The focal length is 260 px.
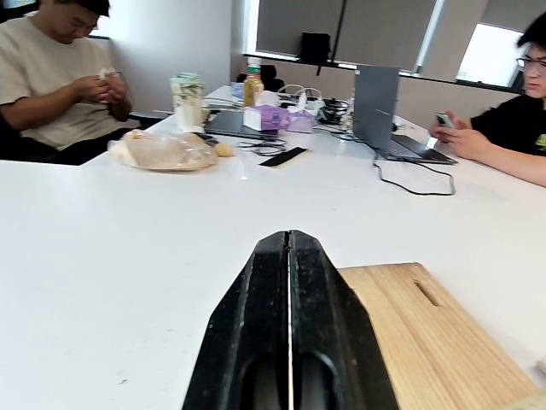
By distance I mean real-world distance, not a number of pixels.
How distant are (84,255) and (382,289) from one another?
33.3 centimetres

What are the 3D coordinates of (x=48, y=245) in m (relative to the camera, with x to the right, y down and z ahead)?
(-0.276, 0.028, 0.306)

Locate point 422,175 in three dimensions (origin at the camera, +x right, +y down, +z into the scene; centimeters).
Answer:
(37.0, -12.3, 68.4)

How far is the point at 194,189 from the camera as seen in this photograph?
18.54 inches

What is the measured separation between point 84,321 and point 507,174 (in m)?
1.05

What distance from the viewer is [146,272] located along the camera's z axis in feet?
0.94

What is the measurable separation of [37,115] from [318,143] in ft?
3.08

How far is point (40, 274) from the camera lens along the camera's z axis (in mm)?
269

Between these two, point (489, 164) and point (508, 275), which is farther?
point (489, 164)

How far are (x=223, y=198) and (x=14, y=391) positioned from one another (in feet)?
1.09

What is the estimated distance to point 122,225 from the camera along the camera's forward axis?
1.171ft

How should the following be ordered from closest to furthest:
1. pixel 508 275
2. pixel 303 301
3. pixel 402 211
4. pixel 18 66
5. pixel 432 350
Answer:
pixel 303 301 → pixel 432 350 → pixel 508 275 → pixel 402 211 → pixel 18 66

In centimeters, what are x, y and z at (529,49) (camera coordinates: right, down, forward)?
(78.1, -54.4, 79.4)

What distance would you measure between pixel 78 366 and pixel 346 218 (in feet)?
1.25

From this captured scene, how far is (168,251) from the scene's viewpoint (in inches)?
12.65

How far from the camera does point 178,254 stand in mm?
319

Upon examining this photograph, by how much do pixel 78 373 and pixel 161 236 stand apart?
0.587ft

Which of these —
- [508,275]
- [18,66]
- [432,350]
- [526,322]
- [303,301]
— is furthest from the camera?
[18,66]

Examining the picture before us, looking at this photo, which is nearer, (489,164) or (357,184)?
(357,184)

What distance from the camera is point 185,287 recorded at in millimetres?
277

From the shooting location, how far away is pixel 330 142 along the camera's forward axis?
2.868ft

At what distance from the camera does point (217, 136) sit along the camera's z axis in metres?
0.76

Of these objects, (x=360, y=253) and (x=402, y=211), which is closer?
(x=360, y=253)
